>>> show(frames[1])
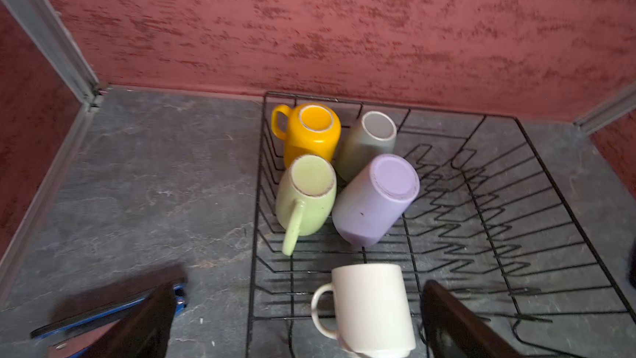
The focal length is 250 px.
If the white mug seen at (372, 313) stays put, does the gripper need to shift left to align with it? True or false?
False.

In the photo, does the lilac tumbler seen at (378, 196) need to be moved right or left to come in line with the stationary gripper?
left

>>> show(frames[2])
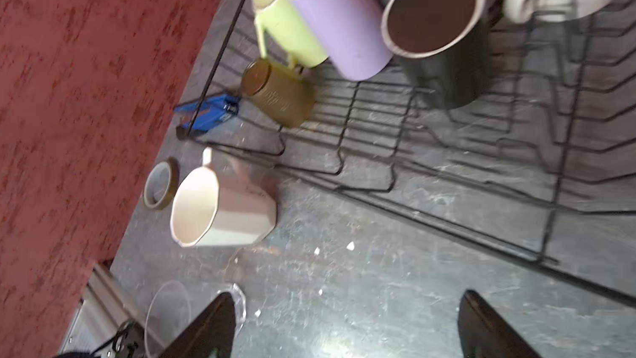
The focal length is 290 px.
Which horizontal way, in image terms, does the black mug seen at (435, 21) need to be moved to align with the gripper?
left

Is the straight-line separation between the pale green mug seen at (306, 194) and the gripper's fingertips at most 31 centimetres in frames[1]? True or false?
True.

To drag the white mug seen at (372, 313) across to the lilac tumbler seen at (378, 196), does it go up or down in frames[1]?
up

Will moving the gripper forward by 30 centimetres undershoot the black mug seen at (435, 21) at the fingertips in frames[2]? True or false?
False.

